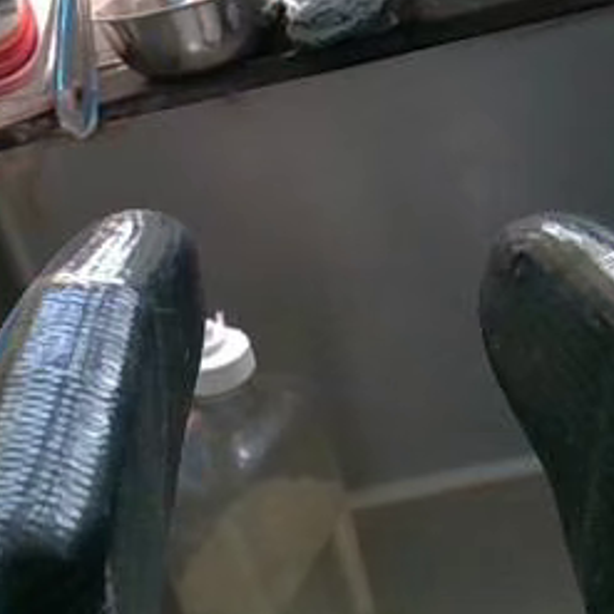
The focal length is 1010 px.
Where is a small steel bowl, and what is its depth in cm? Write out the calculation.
Position in the image: (200, 21)
Edges: (115, 47), (267, 0)
Size in pixels = sqrt((267 - 115)^2 + (47 - 0)^2) = 159 px
Real size ≈ 6.8 cm
Depth = focal length * real size / size in pixels = 1010 * 6.8 / 159 = 43.2 cm
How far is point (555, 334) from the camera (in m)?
0.085
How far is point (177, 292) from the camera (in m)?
0.090
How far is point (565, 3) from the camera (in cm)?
41.7
